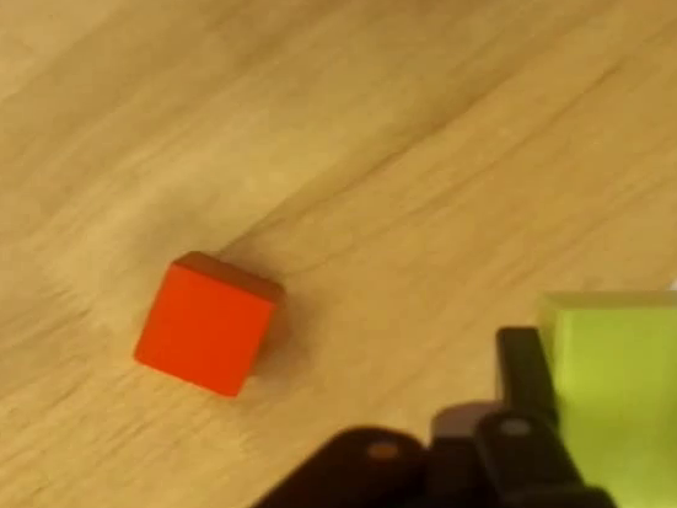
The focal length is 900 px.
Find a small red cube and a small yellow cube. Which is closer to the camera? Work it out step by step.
Small red cube: at (208, 327), depth ~ 26.4 cm
Small yellow cube: at (638, 404), depth ~ 14.9 cm
Comparison: 14.9 < 26.4
Answer: small yellow cube
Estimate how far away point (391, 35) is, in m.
0.28
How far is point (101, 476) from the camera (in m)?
0.30
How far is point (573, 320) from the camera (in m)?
0.15
